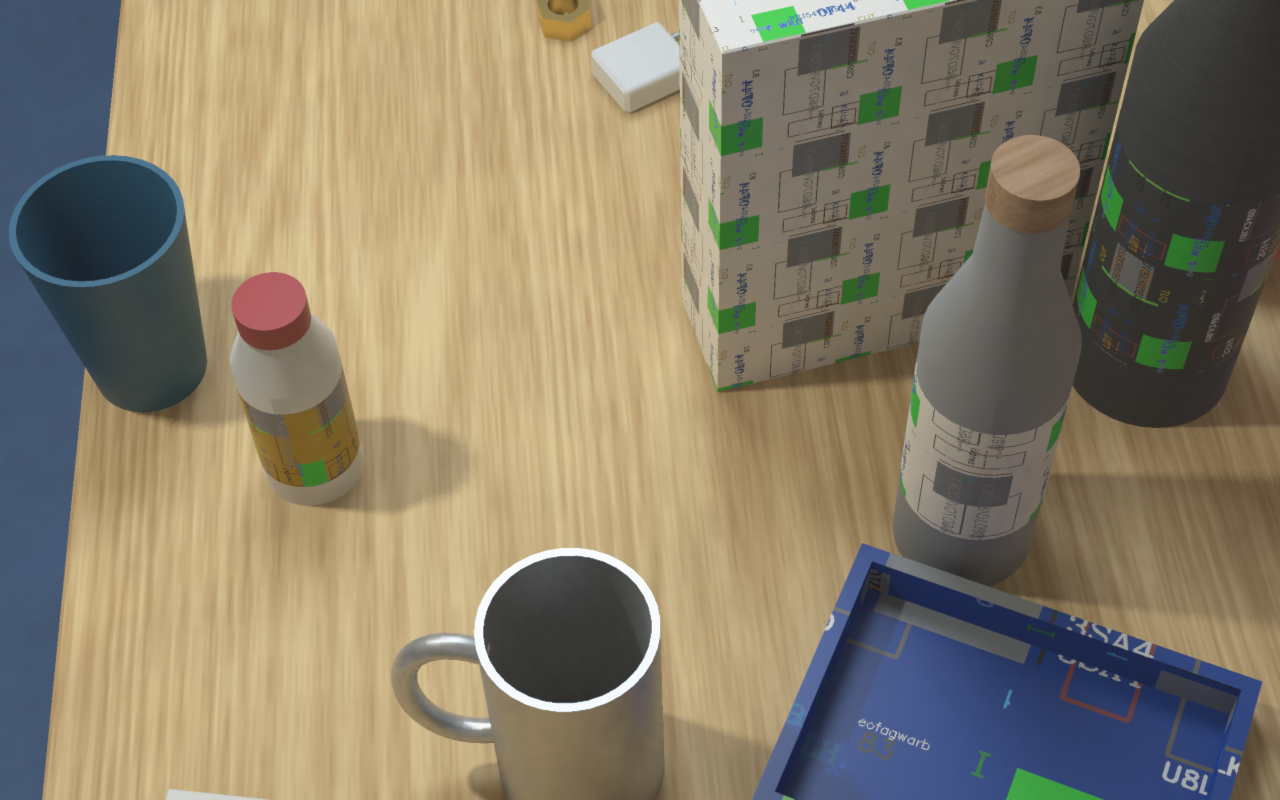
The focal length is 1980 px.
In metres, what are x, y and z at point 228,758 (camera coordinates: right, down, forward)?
(-0.167, 0.146, 0.805)

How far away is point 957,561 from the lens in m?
0.826

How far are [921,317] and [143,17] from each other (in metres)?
0.456

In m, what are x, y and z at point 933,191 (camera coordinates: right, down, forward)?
(0.123, -0.088, 0.834)

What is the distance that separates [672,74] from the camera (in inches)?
39.62

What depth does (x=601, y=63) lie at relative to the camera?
3.316 feet

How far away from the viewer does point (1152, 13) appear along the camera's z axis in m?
1.045

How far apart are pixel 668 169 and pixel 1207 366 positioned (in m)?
0.284

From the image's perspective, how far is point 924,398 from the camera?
762mm

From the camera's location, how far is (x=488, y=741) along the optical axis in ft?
2.549

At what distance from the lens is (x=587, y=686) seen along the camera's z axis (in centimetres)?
80.8

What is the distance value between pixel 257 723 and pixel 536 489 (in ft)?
0.520

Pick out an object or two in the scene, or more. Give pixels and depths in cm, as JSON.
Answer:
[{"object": "bottle", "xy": [993, 376], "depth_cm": 72.7}, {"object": "mug", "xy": [558, 656], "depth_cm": 78.5}]

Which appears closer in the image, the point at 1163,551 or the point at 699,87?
the point at 699,87

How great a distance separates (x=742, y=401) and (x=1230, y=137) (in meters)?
0.259

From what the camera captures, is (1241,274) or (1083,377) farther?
(1083,377)

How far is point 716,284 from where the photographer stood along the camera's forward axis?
2.784ft

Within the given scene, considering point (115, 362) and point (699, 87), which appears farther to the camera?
point (115, 362)
